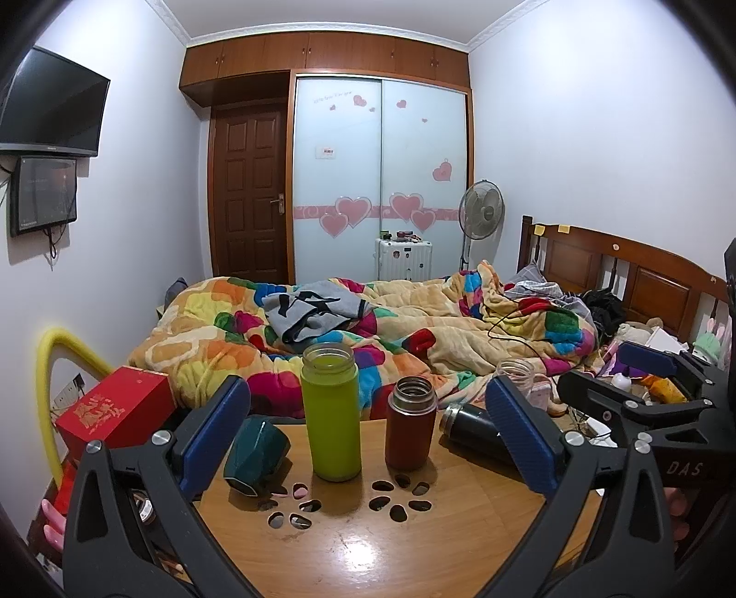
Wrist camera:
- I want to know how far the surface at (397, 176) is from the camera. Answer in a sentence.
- It's 2.14 m away.
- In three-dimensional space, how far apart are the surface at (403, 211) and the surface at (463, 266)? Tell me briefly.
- Roughly 0.68 m in a straight line.
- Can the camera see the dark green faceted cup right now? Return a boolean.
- true
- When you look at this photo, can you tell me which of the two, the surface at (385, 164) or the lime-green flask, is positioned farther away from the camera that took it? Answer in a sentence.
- The surface at (385, 164) is further away.
